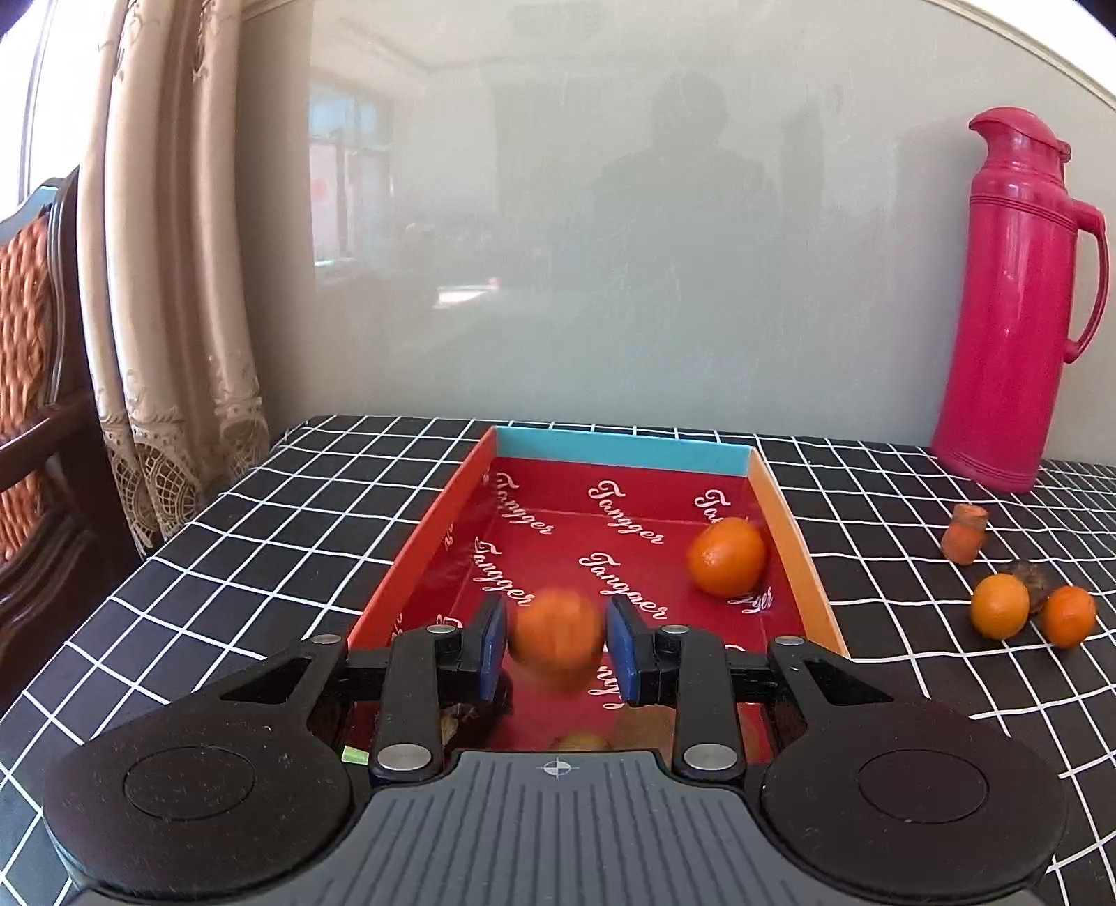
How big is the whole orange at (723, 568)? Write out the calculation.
Actual size ≈ 4.3 cm
Opposite edges: (714, 597), (740, 517)
Size in pixels = √((740 - 714)² + (597 - 517)²) = 84 px
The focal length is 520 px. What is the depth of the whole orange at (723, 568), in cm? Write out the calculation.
Distance = focal length · actual size / size in pixels = 520 · 4.3 / 84 = 26.6 cm
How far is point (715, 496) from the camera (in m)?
0.319
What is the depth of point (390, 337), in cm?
52.7
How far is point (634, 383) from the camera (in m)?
0.513
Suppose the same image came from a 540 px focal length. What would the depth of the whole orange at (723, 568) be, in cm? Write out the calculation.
Distance = focal length · actual size / size in pixels = 540 · 4.3 / 84 = 27.6 cm
